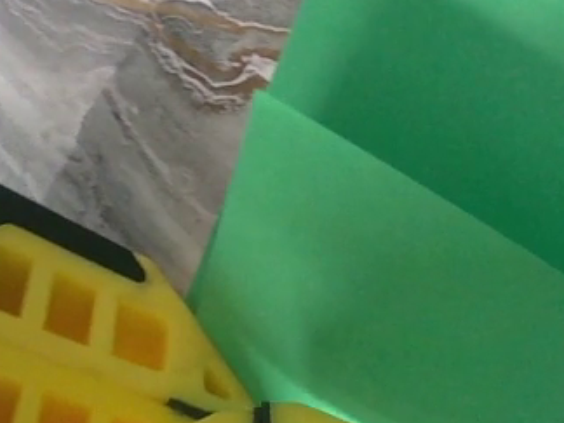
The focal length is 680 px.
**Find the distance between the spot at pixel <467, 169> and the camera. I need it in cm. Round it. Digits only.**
9

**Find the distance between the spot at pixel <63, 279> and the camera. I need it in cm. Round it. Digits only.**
10

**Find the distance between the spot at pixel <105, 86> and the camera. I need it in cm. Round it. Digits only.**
13

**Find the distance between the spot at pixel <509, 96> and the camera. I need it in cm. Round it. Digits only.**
9

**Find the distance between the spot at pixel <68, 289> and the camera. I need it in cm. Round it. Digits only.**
11

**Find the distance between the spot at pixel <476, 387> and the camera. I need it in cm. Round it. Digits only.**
9

